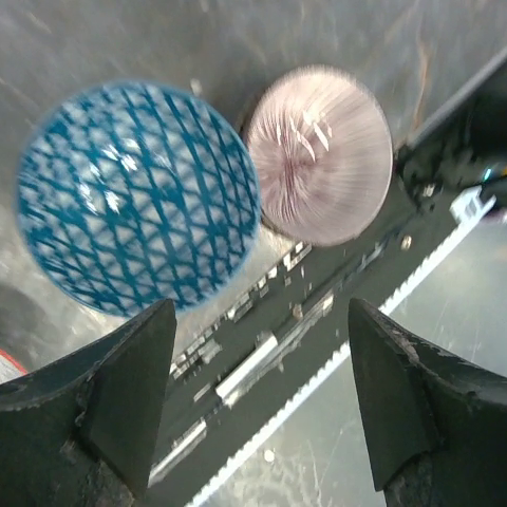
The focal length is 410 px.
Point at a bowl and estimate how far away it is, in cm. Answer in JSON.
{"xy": [138, 194], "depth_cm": 24.6}
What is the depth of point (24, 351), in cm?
29.5
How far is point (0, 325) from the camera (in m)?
0.285
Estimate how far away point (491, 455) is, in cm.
5.6
